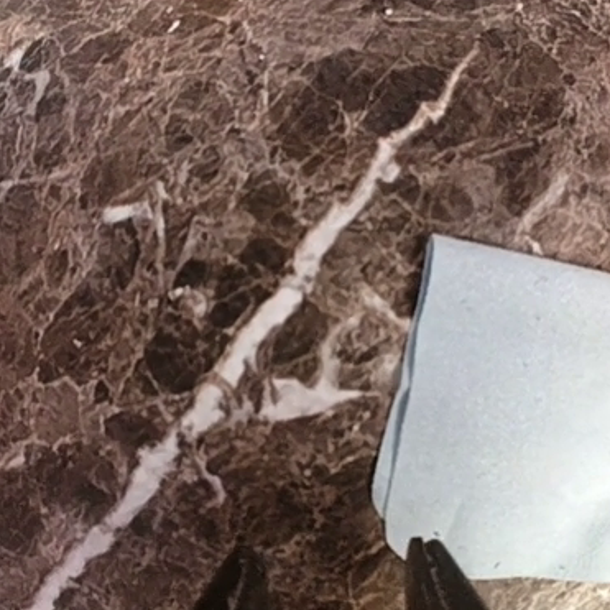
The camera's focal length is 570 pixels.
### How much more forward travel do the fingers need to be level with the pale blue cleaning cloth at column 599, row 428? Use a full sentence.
Ignoring sideways offset, the pale blue cleaning cloth at column 599, row 428 is ahead of the fingertips along the gripper's axis by 26 mm.

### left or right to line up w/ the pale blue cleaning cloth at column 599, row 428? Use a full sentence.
In the photo, the pale blue cleaning cloth at column 599, row 428 is found to the right of the gripper.

